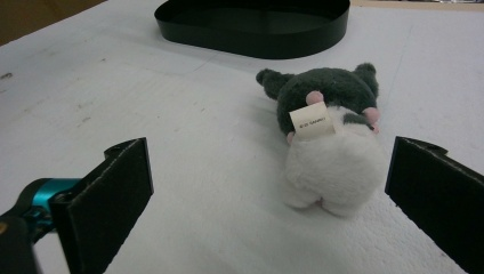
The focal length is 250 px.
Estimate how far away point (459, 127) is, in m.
0.179
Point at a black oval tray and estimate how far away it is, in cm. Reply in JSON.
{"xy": [299, 21], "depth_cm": 34.7}
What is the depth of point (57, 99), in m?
0.295
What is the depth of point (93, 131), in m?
0.239
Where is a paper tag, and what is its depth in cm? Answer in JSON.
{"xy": [312, 118], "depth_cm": 12.0}
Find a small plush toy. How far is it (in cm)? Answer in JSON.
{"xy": [335, 162], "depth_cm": 11.5}
